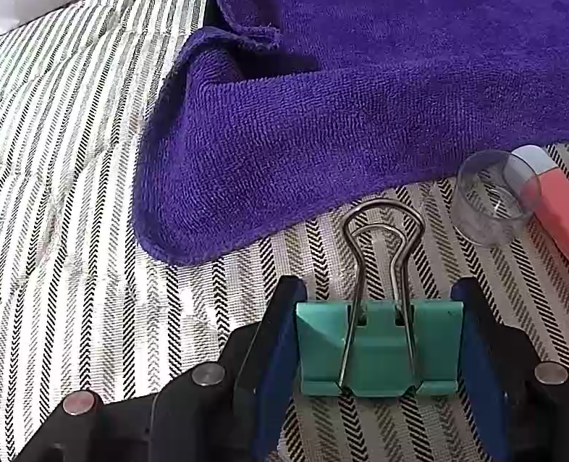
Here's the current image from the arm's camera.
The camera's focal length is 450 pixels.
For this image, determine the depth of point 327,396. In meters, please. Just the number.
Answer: 0.114
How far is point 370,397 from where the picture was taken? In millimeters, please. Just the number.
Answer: 112
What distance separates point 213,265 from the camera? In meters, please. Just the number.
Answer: 0.141
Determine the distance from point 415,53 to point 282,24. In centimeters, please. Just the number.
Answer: 6.8
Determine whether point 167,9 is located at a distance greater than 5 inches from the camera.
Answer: yes
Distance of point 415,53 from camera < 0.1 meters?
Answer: no
